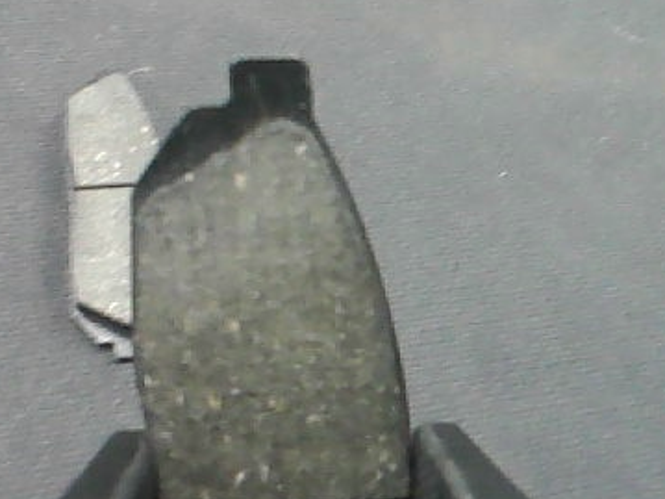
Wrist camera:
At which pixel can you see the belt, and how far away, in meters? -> (x=639, y=134), 0.398 m
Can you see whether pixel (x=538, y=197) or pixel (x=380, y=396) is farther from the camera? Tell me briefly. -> pixel (x=538, y=197)
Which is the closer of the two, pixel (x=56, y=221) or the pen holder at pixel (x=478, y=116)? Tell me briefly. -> I can't answer that: there isn't a pen holder in the photo.
